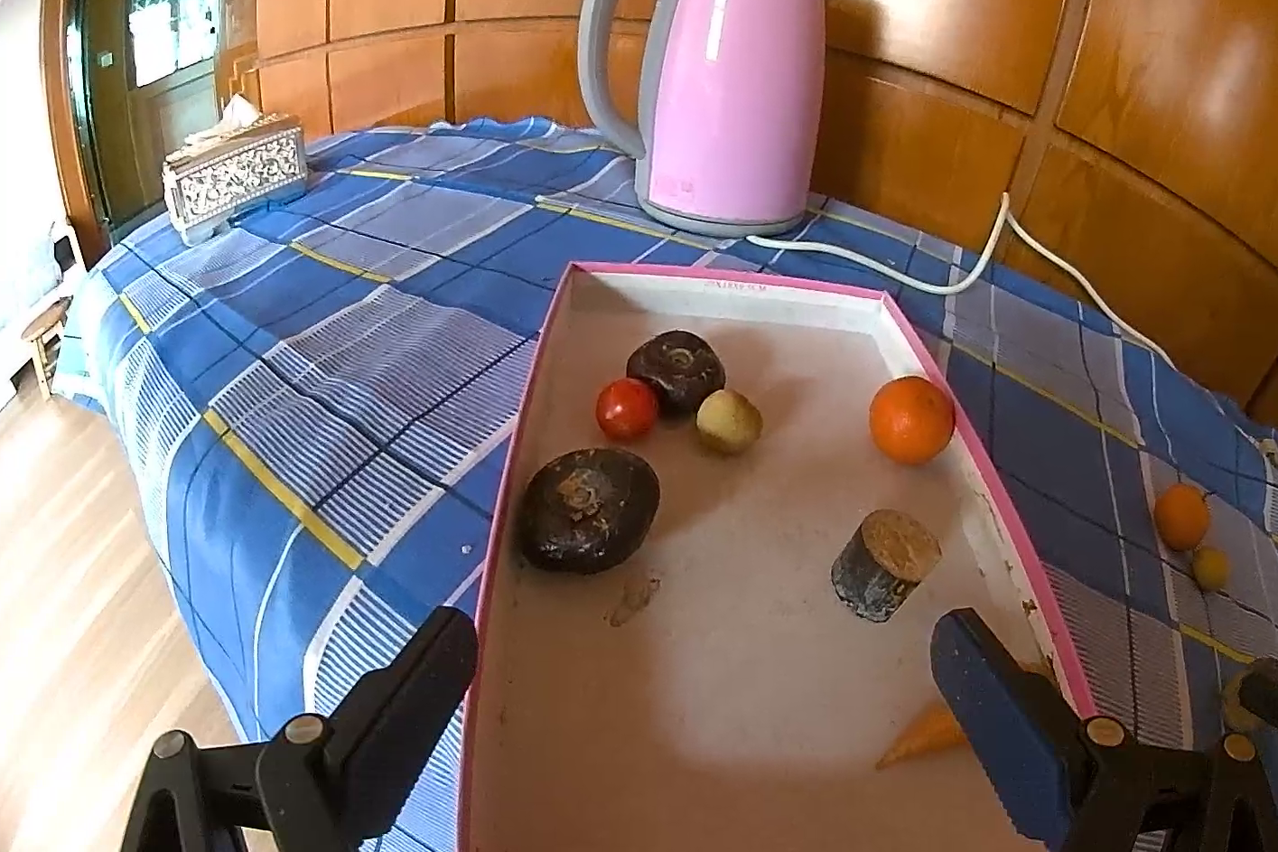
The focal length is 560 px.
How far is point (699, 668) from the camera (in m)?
0.167
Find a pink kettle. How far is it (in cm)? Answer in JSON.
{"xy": [730, 101], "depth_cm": 33.9}
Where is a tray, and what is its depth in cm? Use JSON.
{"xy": [674, 787], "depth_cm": 13.8}
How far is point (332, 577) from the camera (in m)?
0.171
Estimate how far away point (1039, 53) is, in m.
0.349
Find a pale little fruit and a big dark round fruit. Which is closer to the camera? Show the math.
Pale little fruit: pixel (730, 424), depth ~ 22.2 cm
Big dark round fruit: pixel (589, 505), depth ~ 17.5 cm
Comparison: 17.5 < 22.2
Closer: big dark round fruit
